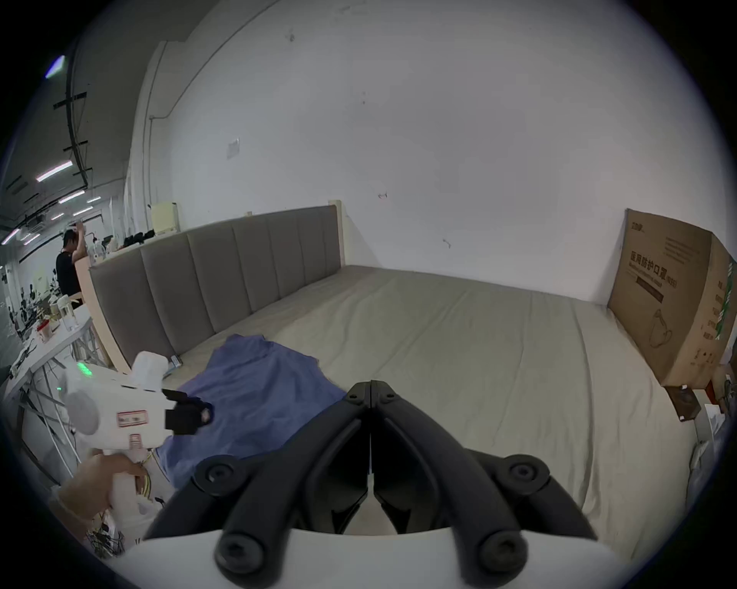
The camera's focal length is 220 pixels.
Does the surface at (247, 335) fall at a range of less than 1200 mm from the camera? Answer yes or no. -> Yes
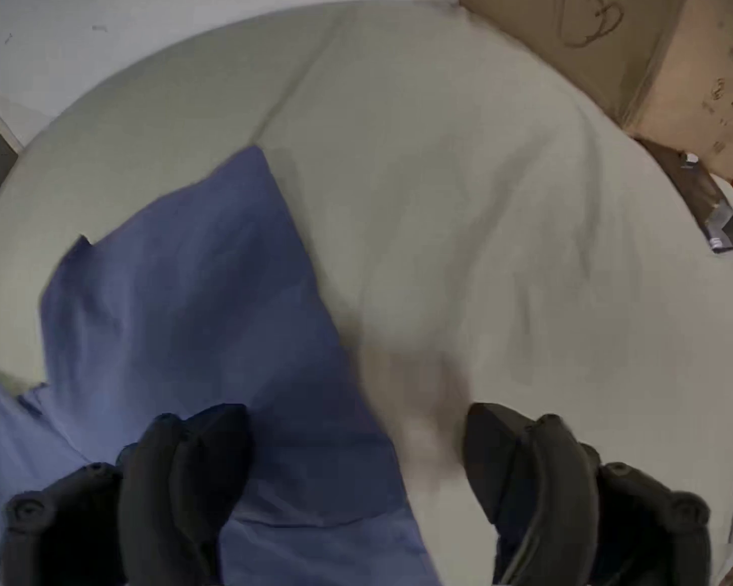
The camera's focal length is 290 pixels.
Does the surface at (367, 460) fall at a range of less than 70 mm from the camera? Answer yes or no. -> No
